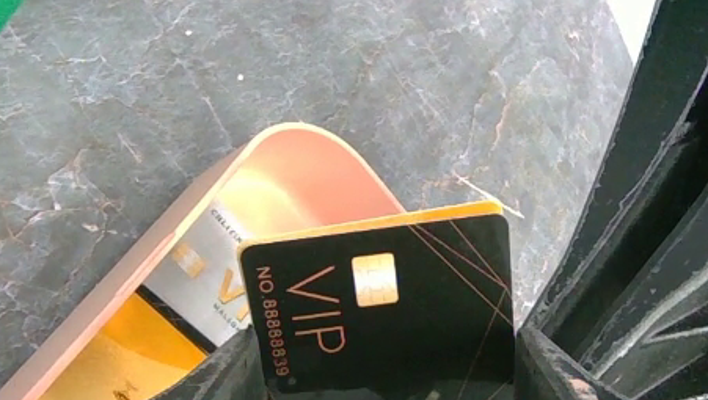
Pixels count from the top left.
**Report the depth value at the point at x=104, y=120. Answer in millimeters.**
Its depth is about 236mm.

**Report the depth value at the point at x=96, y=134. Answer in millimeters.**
Its depth is about 232mm.

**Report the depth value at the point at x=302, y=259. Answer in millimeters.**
Its depth is about 134mm.

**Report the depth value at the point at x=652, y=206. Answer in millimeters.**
Its depth is about 166mm.

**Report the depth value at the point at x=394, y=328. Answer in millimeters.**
Its depth is about 136mm.

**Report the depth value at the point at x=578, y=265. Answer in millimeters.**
Its depth is about 162mm.

